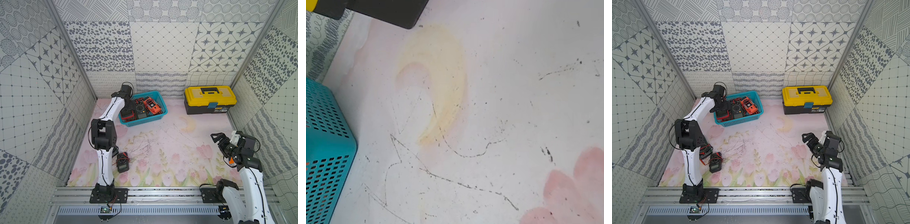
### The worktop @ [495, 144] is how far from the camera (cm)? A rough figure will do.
28

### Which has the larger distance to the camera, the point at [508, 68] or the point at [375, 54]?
point at [375, 54]

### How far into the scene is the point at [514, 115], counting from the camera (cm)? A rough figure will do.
26

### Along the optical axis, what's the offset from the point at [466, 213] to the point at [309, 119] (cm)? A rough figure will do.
15

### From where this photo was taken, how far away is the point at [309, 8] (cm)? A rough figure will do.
30

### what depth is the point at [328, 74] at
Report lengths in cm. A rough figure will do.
62

